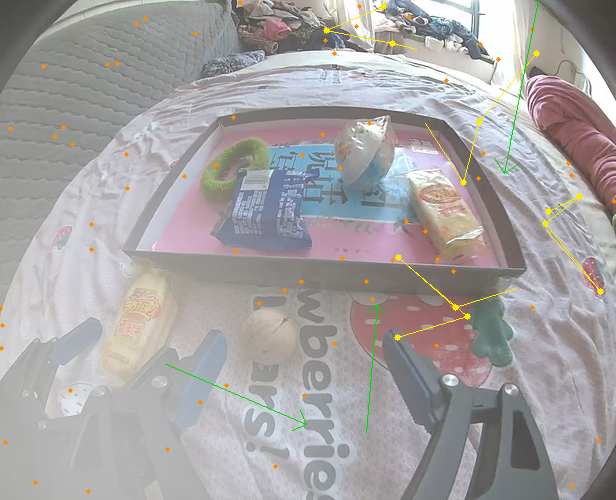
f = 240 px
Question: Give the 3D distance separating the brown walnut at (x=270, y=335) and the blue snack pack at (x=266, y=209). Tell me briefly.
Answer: Looks like 3.3 in.

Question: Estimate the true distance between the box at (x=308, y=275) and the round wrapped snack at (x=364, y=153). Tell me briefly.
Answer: Around 3.8 in, point to point.

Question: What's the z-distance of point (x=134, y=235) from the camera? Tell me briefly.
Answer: It's about 6.1 in away.

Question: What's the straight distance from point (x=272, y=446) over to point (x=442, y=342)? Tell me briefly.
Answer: I get 4.4 in.

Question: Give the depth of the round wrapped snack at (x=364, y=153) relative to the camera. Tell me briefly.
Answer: Its depth is about 6.0 in.

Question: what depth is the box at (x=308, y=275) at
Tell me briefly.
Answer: Somewhere near 5.3 in.

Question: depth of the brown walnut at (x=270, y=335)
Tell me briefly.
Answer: It's about 4.6 in away.

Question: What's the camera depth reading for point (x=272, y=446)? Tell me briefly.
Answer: About 3.7 in from the camera.

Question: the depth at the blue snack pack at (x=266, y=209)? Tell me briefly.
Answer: The blue snack pack at (x=266, y=209) sits about 6.1 in away.

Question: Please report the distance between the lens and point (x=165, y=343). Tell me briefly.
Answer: I'd estimate 5.2 in.

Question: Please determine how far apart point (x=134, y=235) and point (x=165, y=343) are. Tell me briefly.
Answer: ~3.7 in

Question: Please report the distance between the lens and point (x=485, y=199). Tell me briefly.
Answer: About 6.2 in from the camera.

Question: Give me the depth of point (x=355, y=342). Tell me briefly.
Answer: 5.0 in.

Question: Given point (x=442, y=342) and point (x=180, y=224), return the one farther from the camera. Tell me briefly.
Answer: Point (x=180, y=224) is the more distant one.

